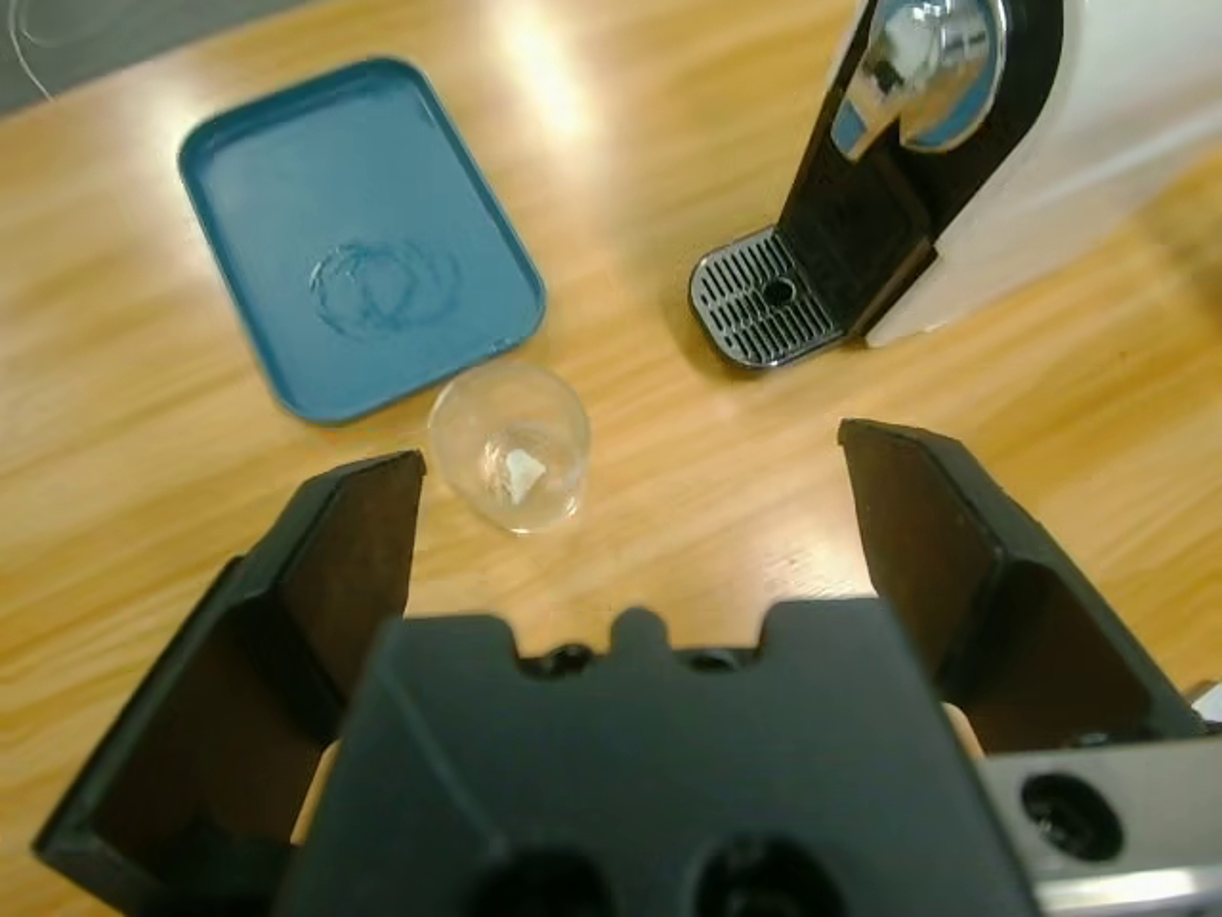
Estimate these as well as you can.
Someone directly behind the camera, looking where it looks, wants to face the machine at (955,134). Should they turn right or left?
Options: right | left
right
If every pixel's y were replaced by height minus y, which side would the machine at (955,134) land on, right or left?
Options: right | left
right
